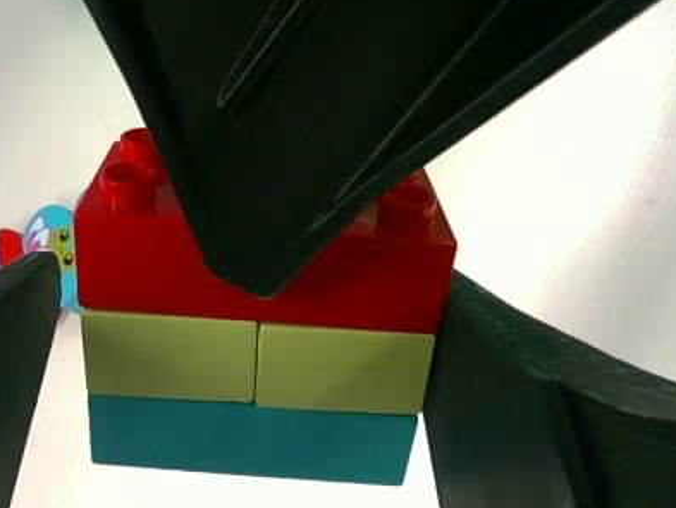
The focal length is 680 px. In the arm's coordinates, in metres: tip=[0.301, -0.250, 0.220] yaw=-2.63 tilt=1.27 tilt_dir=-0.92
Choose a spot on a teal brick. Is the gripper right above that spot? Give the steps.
Teal brick: pixel (251, 439)
Where the gripper would land: (226, 269)
Offset right in the picture ≈ 0.009 m
Offset up in the picture ≈ -0.035 m
Picture right, in the arm's axes = (cos(yaw), sin(yaw)) = (cos(-2.63), sin(-2.63)) = (-0.872, -0.490)
Picture up, in the arm's axes = (-sin(yaw), cos(yaw)) = (0.490, -0.872)
Move = offset right · picture right + offset up · picture up = 0.009 · (-0.872, -0.490) + (-0.035) · (0.490, -0.872) = (-0.025, 0.026) m
Goal = tip + move = (0.301, -0.250) + (-0.025, 0.026) = (0.276, -0.224) m
Length of the move = √((-0.025)² + 0.026²) = 0.036 m
Lined up (within 0.02 m)? 0.036 ≥ 0.02, so no
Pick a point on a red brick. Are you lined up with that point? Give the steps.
Red brick: pixel (258, 307)
Where the gripper would land: (226, 269)
Offset right in the picture ≈ 0.019 m
Offset up in the picture ≈ -0.014 m
Picture right, in the arm's axes = (cos(yaw), sin(yaw)) = (cos(-2.63), sin(-2.63)) = (-0.872, -0.490)
Picture up, in the arm's axes = (-sin(yaw), cos(yaw)) = (0.490, -0.872)
Move = offset right · picture right + offset up · picture up = 0.019 · (-0.872, -0.490) + (-0.014) · (0.490, -0.872) = (-0.023, 0.003) m
Goal = tip + move = (0.301, -0.250) + (-0.023, 0.003) = (0.278, -0.247) m
Length of the move = √((-0.023)² + 0.003²) = 0.023 m
Lined up (within 0.02 m)? 0.023 ≥ 0.02, so no
